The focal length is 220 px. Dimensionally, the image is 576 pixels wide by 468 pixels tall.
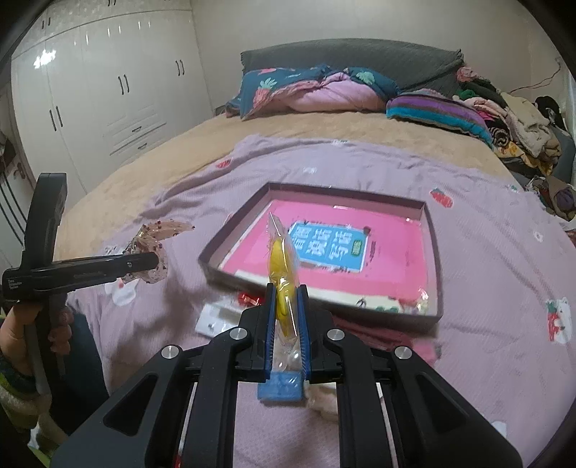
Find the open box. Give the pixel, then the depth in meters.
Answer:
[436,259], 0.240 meters

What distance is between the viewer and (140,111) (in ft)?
5.433

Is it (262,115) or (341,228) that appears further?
(262,115)

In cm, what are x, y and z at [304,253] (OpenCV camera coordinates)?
(2.5, 2.5, 31.6)

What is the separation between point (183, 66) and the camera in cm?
185.6

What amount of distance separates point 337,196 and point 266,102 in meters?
1.084

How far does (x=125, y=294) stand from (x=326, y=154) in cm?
57.5

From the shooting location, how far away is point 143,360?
20.9cm

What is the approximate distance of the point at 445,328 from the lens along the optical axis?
0.192 meters

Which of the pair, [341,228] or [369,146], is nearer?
[341,228]

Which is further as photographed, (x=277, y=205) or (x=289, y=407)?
(x=277, y=205)

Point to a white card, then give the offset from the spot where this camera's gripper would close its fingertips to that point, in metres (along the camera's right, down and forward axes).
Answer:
[216, 319], offset (-0.086, 0.063, 0.116)

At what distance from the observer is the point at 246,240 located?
1.166ft

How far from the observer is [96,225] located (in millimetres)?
508

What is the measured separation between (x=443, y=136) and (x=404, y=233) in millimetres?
800

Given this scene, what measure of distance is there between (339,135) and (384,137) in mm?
176

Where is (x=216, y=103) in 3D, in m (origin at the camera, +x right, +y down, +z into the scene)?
(-0.923, -1.768, 2.449)

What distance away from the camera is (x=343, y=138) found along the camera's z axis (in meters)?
0.716

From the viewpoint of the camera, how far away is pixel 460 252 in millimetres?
266
